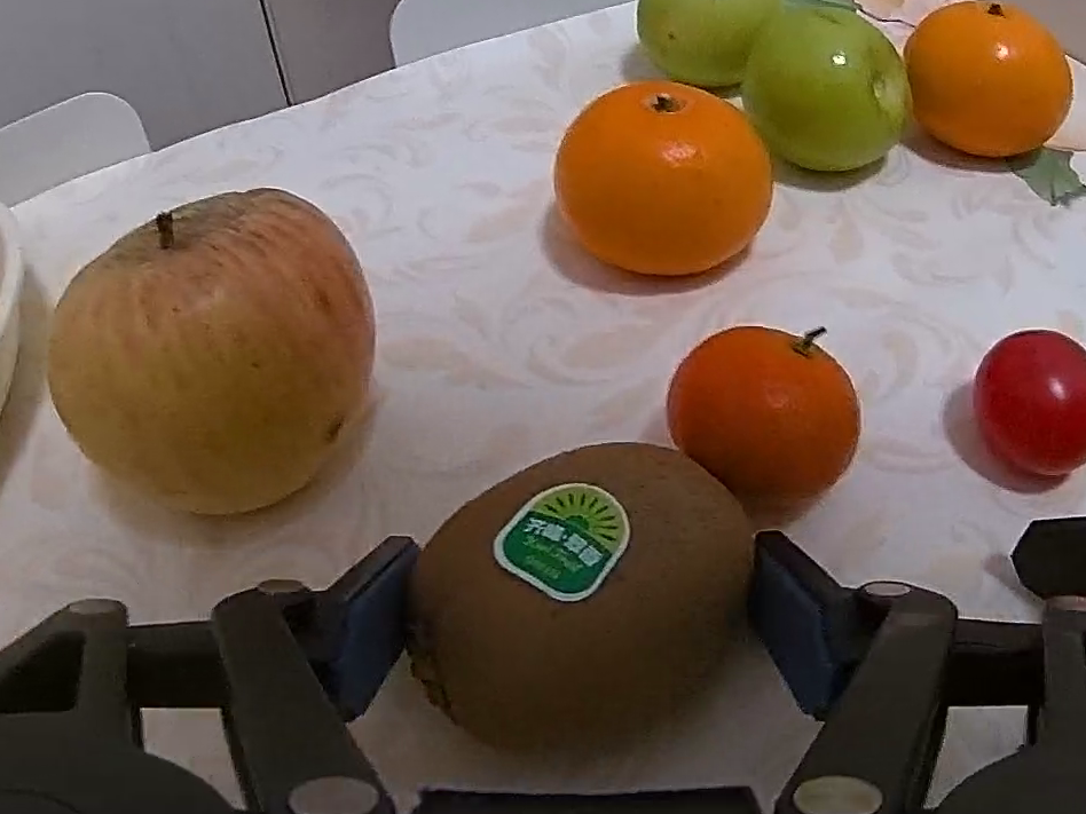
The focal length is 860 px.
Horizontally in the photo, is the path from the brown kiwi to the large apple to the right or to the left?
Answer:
left
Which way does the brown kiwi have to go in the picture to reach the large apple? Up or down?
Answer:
up
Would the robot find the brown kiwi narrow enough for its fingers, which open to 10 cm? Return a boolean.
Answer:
true
